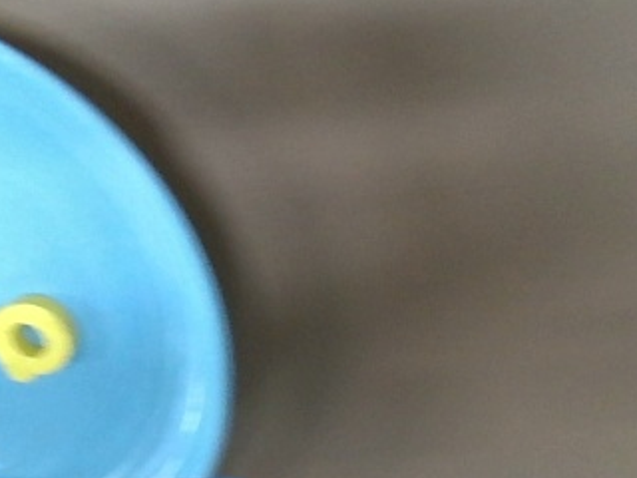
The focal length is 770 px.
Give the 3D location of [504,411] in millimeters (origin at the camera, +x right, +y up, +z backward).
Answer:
(56, -52, -236)

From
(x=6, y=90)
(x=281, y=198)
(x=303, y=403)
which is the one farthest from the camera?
(x=303, y=403)

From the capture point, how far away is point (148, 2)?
19.7 centimetres

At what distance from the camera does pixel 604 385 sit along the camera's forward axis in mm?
232

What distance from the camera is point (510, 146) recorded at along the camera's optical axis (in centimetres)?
20.8

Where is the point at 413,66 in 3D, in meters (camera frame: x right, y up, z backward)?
(0.023, 0.043, -0.202)

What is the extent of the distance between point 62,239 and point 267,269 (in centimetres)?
5.9

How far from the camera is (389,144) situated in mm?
209

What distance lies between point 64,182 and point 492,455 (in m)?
0.153

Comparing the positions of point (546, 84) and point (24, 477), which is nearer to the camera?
point (546, 84)

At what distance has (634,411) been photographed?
23.5 centimetres

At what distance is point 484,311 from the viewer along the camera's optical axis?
0.738 ft

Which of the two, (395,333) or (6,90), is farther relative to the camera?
(395,333)

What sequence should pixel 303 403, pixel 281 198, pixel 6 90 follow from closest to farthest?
pixel 6 90, pixel 281 198, pixel 303 403

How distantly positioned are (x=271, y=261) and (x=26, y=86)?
0.080 m

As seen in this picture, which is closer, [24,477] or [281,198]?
[281,198]

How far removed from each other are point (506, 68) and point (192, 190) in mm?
87

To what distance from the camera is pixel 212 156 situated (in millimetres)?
210

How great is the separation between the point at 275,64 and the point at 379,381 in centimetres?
9.8

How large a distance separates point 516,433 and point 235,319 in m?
0.093

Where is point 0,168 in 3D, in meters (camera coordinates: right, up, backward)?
(-0.087, 0.020, -0.206)

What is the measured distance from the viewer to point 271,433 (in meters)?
0.242

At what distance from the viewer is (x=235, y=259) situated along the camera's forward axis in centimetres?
22.1
